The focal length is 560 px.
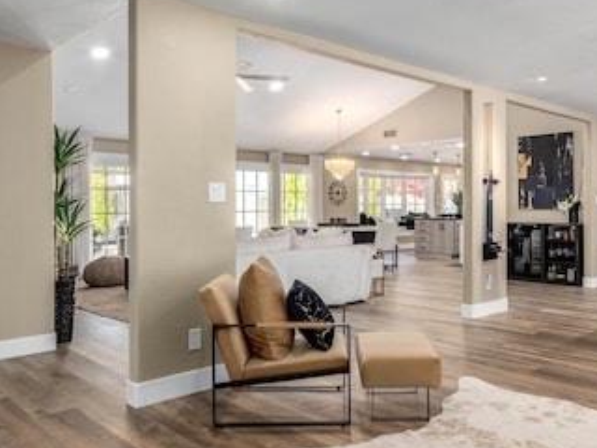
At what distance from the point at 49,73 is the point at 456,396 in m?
4.17

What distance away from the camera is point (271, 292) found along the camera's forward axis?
3357mm

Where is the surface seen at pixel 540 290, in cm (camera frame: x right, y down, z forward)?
(349, 94, 801)

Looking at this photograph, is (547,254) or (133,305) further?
(547,254)

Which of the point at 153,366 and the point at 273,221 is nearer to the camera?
the point at 153,366

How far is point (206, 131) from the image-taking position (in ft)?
12.6

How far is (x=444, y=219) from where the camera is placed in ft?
41.2

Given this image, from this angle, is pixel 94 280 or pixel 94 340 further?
pixel 94 280

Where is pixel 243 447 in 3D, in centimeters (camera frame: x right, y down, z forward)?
(-27, 113, 296)

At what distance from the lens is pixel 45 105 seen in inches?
193

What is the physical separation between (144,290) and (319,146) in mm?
9355

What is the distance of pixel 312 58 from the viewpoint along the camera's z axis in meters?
8.52

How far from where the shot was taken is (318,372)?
3190mm

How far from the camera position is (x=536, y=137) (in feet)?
29.2

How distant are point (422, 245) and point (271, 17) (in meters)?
9.82

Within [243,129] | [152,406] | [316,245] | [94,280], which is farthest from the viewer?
[243,129]

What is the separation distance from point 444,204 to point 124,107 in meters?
10.0

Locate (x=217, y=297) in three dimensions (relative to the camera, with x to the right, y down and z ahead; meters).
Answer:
(-0.45, 0.40, 3.19)

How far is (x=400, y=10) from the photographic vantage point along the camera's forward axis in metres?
3.76

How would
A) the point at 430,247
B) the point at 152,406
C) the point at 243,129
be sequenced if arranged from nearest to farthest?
the point at 152,406 → the point at 243,129 → the point at 430,247

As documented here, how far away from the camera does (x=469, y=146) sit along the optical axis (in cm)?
606

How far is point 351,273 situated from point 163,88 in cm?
381

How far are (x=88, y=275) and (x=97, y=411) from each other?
5.21 meters
